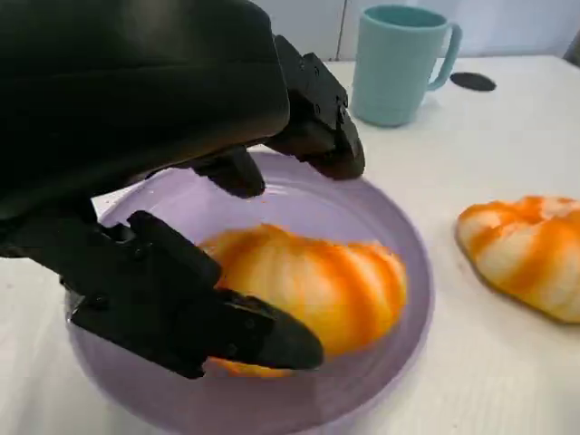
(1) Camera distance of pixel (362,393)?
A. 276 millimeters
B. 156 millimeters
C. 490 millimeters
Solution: B.
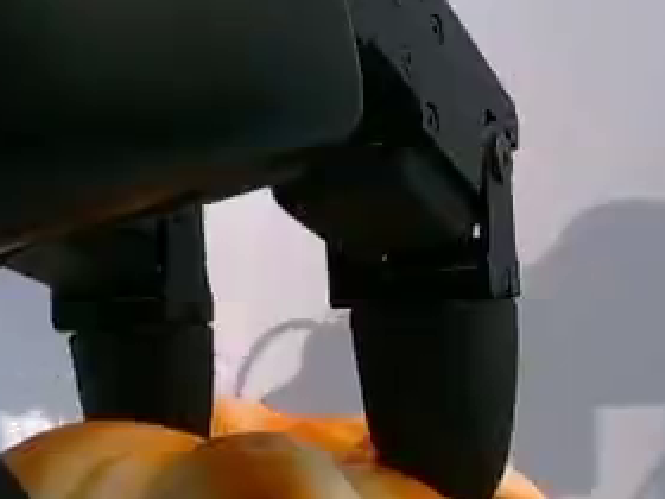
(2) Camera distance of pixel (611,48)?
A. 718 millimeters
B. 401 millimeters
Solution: B.
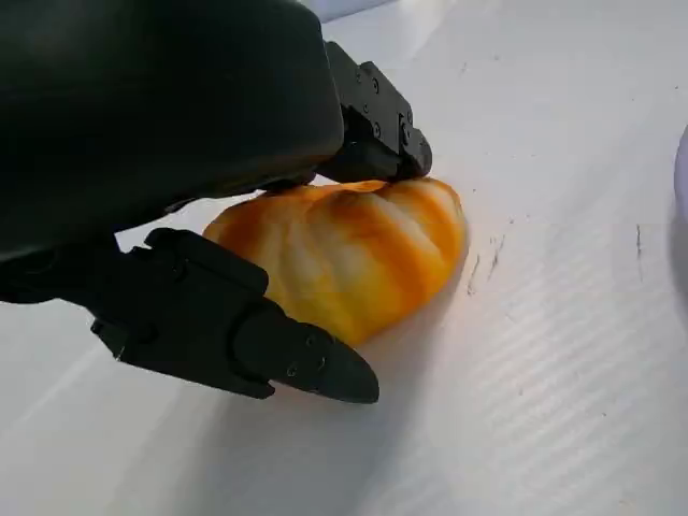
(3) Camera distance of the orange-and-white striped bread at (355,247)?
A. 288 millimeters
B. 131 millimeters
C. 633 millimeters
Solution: B.
